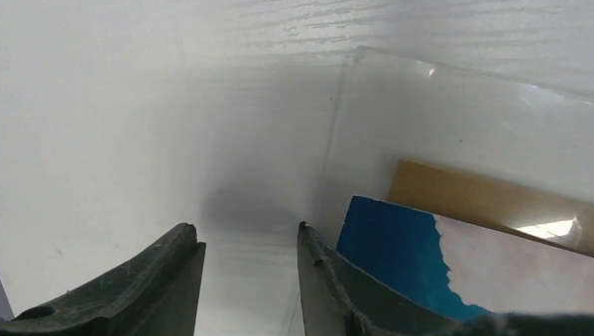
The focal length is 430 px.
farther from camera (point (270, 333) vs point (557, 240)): Point (270, 333)
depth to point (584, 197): 124 mm
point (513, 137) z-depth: 124 mm
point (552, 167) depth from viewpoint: 124 mm
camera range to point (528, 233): 130 mm
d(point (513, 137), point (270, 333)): 111 mm
